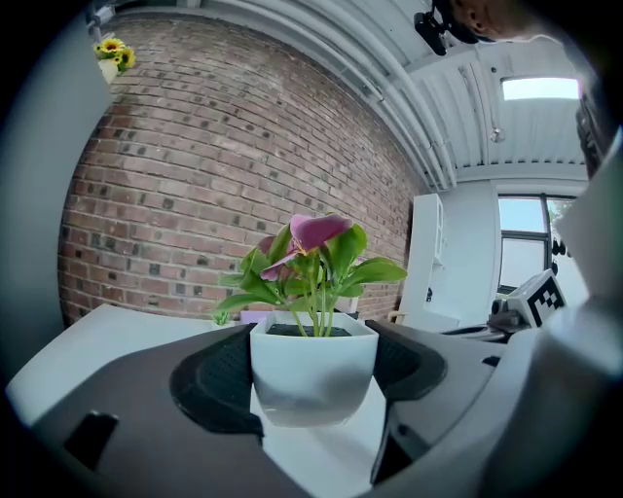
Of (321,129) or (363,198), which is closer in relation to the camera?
(321,129)

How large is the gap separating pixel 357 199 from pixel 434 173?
1.800 m

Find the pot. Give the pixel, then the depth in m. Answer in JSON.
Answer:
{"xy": [312, 375], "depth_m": 0.063}

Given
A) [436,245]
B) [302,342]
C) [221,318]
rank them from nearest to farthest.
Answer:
1. [302,342]
2. [221,318]
3. [436,245]

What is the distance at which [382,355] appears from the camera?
0.065m

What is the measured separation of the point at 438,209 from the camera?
3.895 ft

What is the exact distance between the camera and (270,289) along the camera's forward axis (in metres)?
0.091

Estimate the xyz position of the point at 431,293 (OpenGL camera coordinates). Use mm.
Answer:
(1503, -551, -1521)

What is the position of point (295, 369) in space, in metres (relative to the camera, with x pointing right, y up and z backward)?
(-0.009, -0.062, -0.063)

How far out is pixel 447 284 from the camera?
1.571m

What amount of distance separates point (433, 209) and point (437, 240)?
1.029ft

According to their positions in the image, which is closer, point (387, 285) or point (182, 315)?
point (182, 315)

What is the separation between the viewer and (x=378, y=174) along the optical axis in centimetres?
105.4

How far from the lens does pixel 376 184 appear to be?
1038 mm

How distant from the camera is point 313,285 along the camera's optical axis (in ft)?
0.296

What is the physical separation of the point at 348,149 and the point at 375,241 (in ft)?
2.246

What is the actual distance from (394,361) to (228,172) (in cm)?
67.4

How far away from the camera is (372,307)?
1110mm
